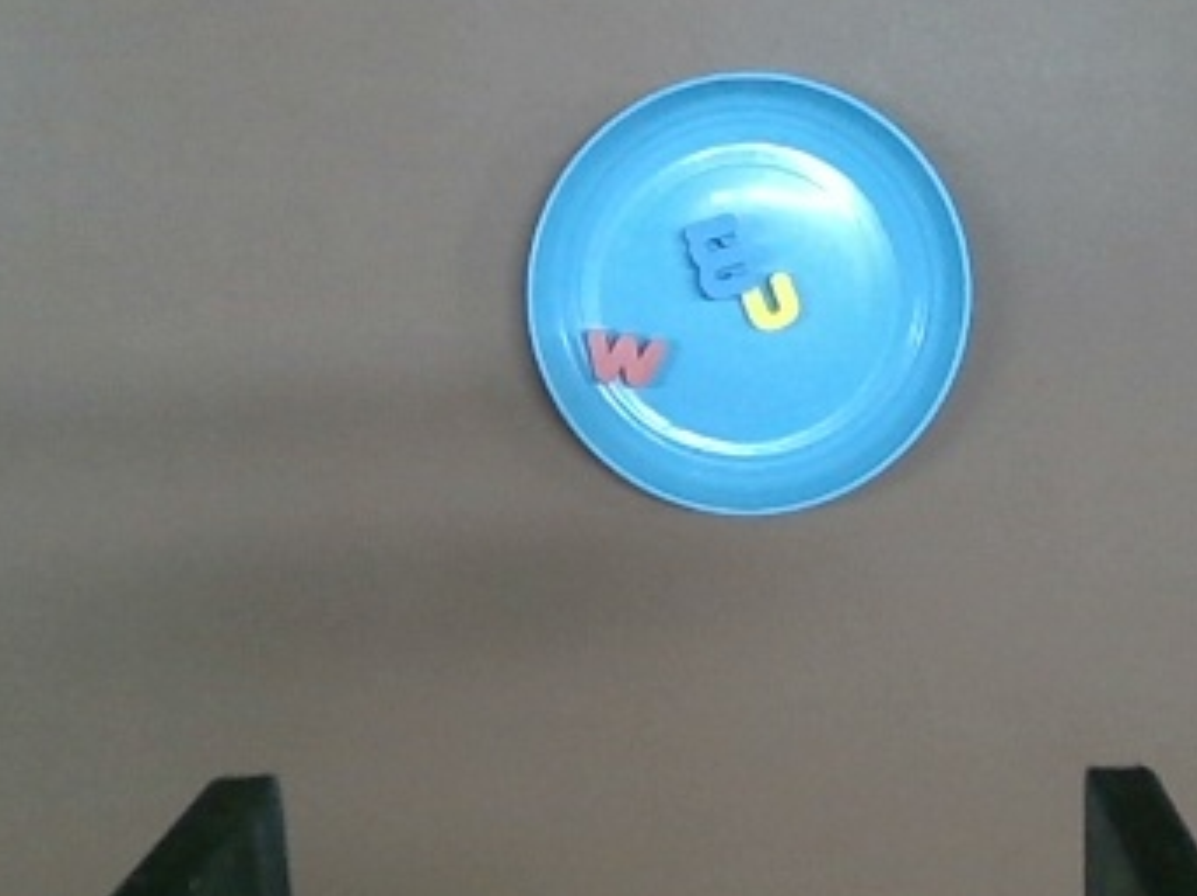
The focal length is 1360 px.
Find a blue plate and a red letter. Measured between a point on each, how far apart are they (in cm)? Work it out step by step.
Blue plate: at (750, 271), depth ~ 61.9 cm
Red letter: at (617, 358), depth ~ 61.5 cm
Difference across the image ~ 7.2 cm
Depth difference = 61.9 - 61.5 = 0.4 cm
Total distance = sqrt(difference across the image**2 + depth difference**2) = sqrt(7.2**2 + 0.4**2) = 7.2 cm
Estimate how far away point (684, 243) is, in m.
0.618
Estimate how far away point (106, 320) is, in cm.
61.5
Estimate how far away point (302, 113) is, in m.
0.612
